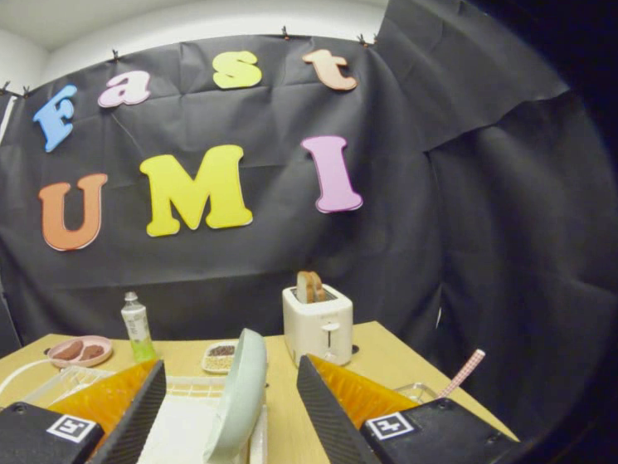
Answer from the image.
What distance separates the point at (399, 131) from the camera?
38.1 inches
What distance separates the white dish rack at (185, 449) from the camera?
8.5 inches
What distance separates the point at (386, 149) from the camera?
38.0 inches
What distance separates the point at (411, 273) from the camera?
38.0 inches
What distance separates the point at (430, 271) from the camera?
38.5 inches
